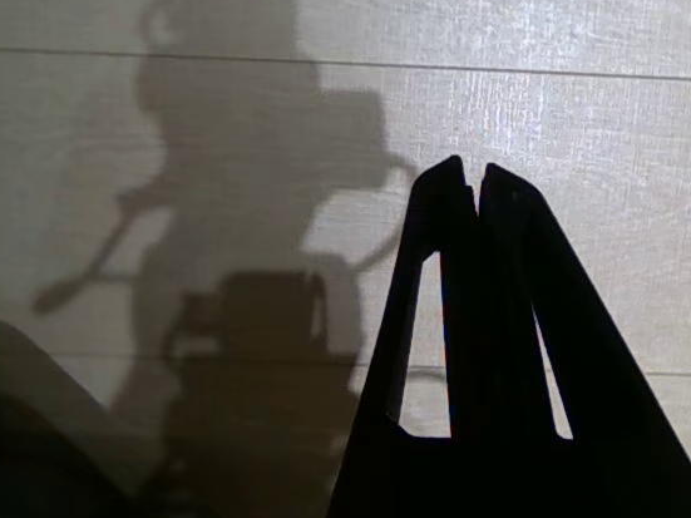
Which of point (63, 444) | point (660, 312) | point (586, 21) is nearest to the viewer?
point (586, 21)

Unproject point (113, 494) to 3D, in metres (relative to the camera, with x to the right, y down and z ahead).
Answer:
(-0.161, 0.165, 0.591)

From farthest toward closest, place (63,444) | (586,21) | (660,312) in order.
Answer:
(63,444) > (660,312) > (586,21)

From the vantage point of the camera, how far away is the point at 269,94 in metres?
0.52

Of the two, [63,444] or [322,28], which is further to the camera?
[63,444]

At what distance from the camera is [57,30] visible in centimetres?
51.6

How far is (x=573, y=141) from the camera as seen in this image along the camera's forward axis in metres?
0.51

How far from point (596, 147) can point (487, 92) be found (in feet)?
0.26

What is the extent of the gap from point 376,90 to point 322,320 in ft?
0.51

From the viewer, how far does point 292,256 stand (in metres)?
0.54

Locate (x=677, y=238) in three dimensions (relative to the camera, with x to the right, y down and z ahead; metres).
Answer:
(0.220, -0.013, 0.518)

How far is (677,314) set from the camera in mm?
531

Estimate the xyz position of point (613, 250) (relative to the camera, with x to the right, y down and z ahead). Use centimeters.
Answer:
(17.8, -0.6, 52.3)

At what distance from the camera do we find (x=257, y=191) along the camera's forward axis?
1.745ft

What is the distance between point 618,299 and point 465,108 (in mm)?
163

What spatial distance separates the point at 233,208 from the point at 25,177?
136 millimetres

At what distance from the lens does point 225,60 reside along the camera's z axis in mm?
514

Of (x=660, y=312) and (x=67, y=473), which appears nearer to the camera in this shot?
(x=660, y=312)

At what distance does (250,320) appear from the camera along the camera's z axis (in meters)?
0.55

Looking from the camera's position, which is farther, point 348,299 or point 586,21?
point 348,299

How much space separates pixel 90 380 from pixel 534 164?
0.33m

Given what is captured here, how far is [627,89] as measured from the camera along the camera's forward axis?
1.632 feet
